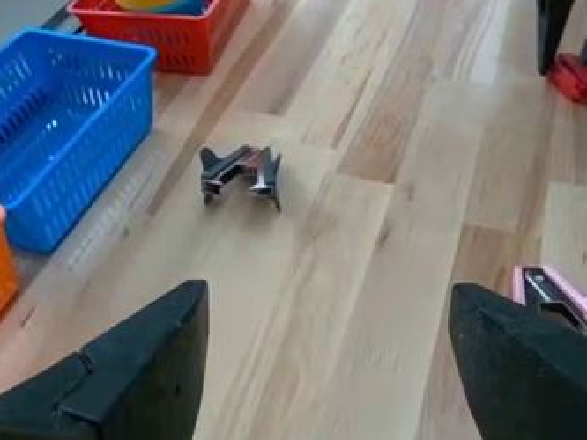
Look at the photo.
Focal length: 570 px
To be in line with the red basket at pixel (189, 39), the fingertips should slide 0.079 m left.
From the hand's current position, the pink staple remover at pixel (545, 293) is to the right.
Counting only the direction the gripper points, the pink staple remover at pixel (545, 293) is ahead of the jaw tips by 0.156 m.
